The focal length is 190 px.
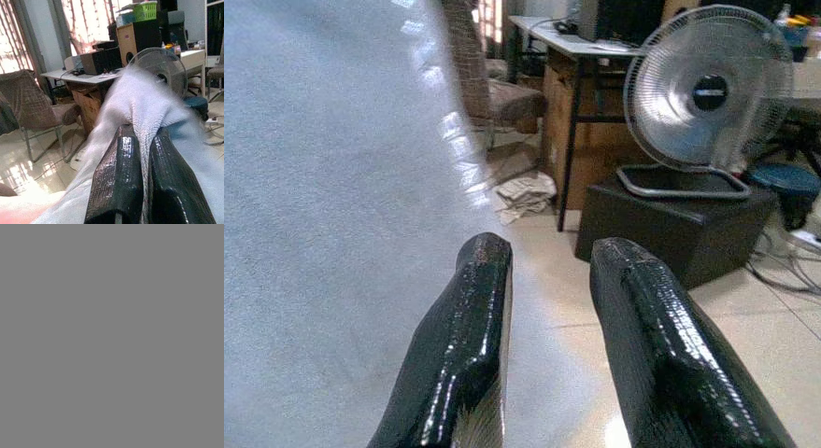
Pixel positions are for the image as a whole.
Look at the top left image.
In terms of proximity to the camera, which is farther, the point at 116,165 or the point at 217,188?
the point at 217,188

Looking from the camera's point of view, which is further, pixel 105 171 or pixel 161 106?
pixel 161 106

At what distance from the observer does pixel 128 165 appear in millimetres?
62

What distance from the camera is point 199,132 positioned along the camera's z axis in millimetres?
114

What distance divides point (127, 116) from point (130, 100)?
0.01 metres

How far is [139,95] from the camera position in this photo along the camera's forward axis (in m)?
0.11

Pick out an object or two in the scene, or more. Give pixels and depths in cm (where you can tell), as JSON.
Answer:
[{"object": "grey fabric", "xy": [142, 105], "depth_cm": 9.7}, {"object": "chair", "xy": [23, 107]}]

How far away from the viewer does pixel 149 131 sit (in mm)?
78

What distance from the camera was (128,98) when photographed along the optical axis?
0.11 m

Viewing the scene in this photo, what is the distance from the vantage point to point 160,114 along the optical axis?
3.51 inches

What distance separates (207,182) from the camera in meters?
0.10

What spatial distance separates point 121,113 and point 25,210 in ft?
1.85

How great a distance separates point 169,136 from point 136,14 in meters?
1.45

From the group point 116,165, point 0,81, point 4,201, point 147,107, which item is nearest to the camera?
point 116,165

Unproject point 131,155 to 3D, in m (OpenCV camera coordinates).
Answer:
(0.007, 0.015, 0.066)

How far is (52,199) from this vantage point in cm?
57.2

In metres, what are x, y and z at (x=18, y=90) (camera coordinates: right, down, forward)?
(-0.653, -0.149, 1.369)
